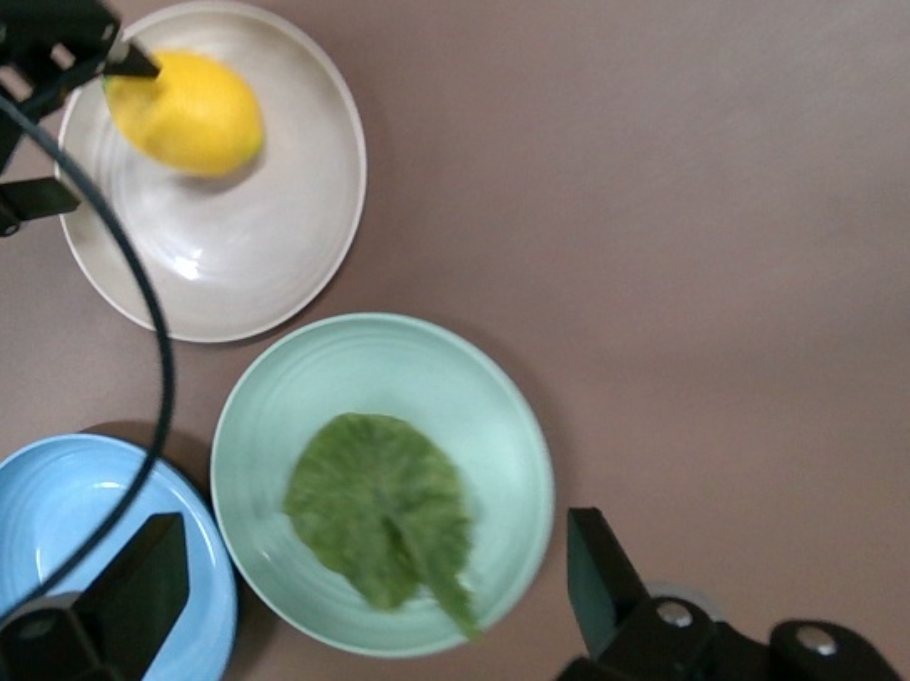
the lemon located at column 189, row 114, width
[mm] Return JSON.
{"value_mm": 69}
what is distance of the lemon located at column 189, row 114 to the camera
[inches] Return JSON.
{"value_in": 13.1}
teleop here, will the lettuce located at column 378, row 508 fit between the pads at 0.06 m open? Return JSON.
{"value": false}
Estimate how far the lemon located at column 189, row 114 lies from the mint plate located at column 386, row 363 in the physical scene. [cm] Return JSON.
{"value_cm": 17.1}
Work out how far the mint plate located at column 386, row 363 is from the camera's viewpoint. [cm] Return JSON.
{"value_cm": 37.2}
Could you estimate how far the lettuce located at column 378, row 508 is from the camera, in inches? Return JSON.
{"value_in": 14.5}
